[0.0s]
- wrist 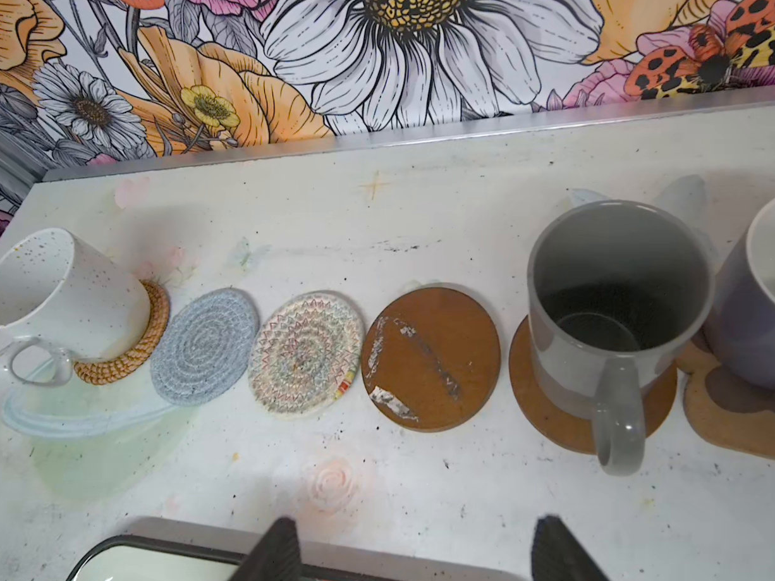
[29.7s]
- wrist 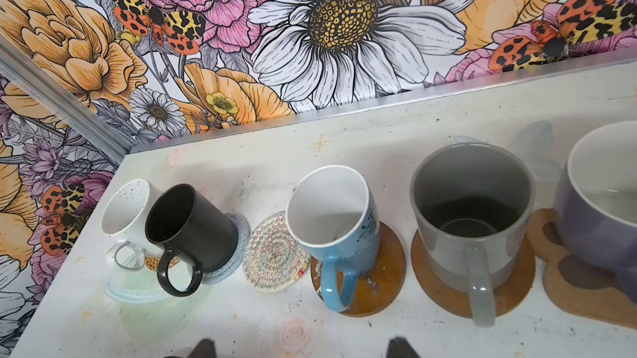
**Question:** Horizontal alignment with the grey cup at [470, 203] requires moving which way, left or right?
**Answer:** right

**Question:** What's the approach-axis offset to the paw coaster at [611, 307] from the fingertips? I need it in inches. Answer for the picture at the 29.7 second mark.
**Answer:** 4.5 inches

